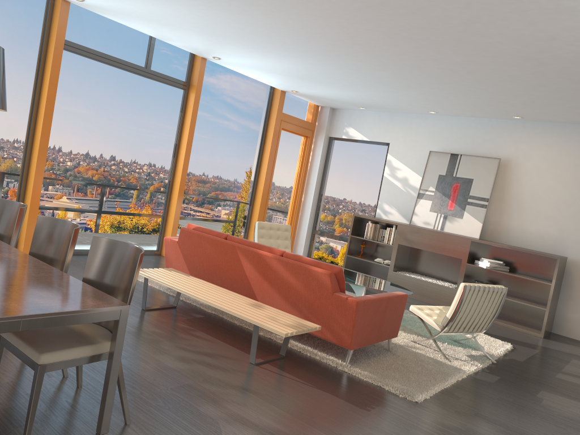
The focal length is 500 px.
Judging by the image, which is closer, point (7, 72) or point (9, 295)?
point (9, 295)

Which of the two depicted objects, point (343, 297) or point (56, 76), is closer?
point (343, 297)

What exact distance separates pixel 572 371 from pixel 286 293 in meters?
3.48

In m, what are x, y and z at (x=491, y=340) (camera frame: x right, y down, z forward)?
(2.49, 1.57, 6.18)

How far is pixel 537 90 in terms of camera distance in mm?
6143

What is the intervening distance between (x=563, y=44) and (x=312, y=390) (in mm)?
3702

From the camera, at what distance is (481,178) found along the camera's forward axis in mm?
8161

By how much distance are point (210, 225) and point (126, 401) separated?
19.8ft

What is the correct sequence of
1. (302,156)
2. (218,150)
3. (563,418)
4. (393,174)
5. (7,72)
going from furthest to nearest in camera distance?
(302,156) > (393,174) > (218,150) > (7,72) > (563,418)

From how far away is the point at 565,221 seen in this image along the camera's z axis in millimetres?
7554

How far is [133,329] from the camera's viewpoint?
434 cm

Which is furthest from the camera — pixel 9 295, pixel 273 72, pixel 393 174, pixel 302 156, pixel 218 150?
pixel 302 156

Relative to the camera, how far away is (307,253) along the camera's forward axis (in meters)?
10.5

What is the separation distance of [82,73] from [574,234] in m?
7.30

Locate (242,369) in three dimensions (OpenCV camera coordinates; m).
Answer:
(-0.37, 1.22, 3.90)

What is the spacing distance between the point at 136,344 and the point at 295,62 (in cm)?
448

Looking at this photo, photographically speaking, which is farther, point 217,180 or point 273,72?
point 217,180

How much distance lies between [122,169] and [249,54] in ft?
7.99

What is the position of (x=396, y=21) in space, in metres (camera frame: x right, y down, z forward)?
(0.99, -1.78, 4.66)

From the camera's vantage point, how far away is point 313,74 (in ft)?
24.6

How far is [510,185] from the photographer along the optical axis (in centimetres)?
807

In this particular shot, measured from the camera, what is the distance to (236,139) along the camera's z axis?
8.86 meters

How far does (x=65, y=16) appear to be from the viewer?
6022 mm
